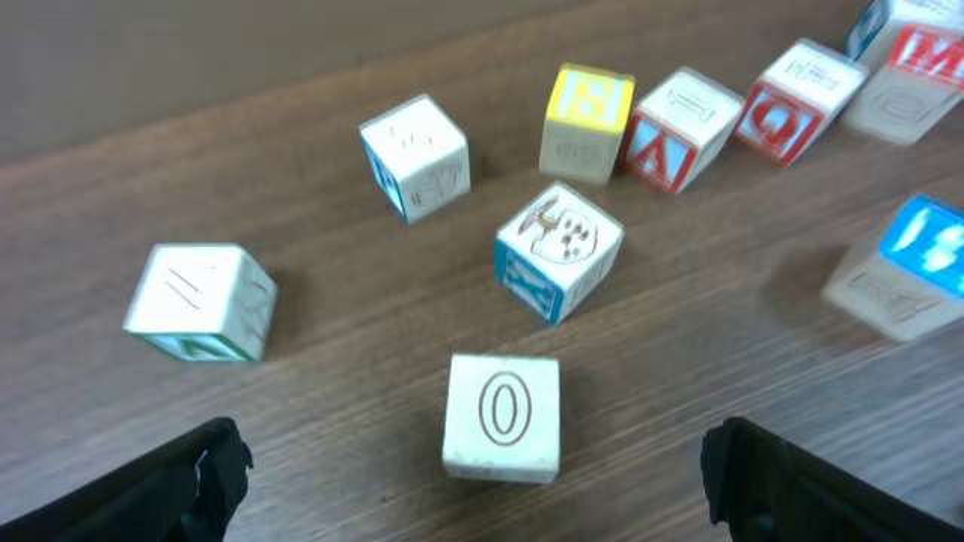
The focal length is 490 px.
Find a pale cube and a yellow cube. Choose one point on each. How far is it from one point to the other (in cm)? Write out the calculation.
Pale cube: at (202, 306), depth ≈ 15.2 cm
Yellow cube: at (591, 103), depth ≈ 18.3 cm
Difference in the image plane ≈ 14.8 cm
Depth difference = 18.3 - 15.2 = 3.1 cm
Total distance = √(difference in the image plane² + depth difference²) = √(14.8² + 3.1²) = 15.1 cm
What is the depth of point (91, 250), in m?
0.201
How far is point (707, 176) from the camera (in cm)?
20.8
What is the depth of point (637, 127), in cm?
18.8
